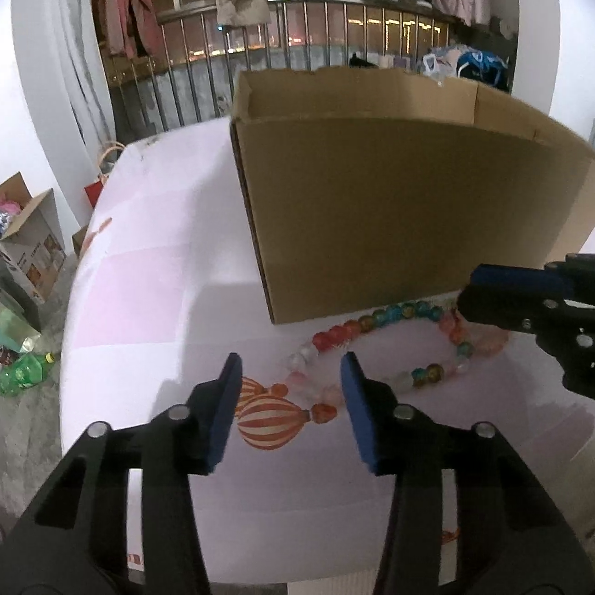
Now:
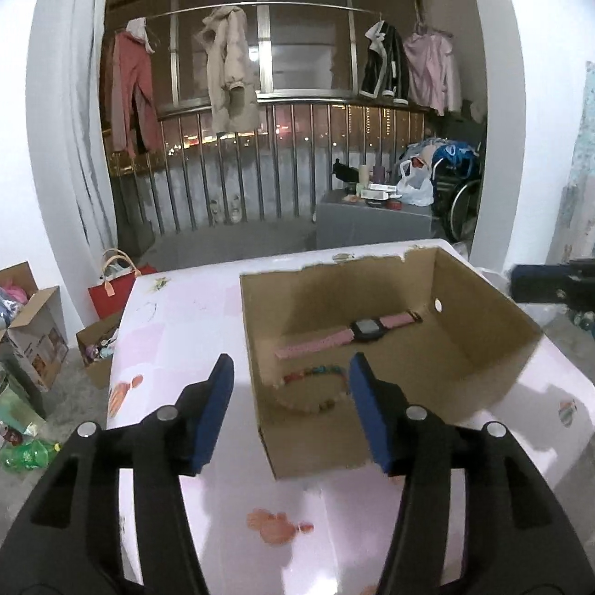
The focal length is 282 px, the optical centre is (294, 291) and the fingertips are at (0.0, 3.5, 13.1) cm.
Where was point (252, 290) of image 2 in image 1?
[255, 86]
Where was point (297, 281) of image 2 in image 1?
[311, 86]
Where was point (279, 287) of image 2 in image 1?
[289, 89]
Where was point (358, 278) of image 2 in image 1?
[388, 93]
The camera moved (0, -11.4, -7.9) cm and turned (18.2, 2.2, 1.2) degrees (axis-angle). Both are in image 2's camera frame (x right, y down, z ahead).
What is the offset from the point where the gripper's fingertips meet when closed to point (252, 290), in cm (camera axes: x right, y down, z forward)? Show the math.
Same point in image 1: (255, 86)
Lens distortion: too large to triangulate
Estimated depth: about 35.0 cm
Right of the camera = (x - centre x) * depth / focal length = (252 - 294) * 35.0 / 282 = -5.2 cm
Down from the camera = (y - centre y) * depth / focal length = (290 - 291) * 35.0 / 282 = -0.1 cm
From the fingertips = (right, down, depth) - fingertips = (-5.2, -0.1, 35.0) - (0.0, 3.5, 13.1) = (-5.2, -3.6, 21.9) cm
Between the fingers? no
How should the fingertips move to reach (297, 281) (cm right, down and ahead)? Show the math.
Same point in image 1: (311, 86)
Lens distortion: too large to triangulate
Estimated depth: about 35.7 cm
Right of the camera = (x - centre x) * depth / focal length = (297 - 294) * 35.7 / 282 = 0.4 cm
Down from the camera = (y - centre y) * depth / focal length = (281 - 291) * 35.7 / 282 = -1.3 cm
From the fingertips = (right, down, depth) - fingertips = (0.4, -1.3, 35.7) - (0.0, 3.5, 13.1) = (0.4, -4.8, 22.6) cm
Between the fingers? no
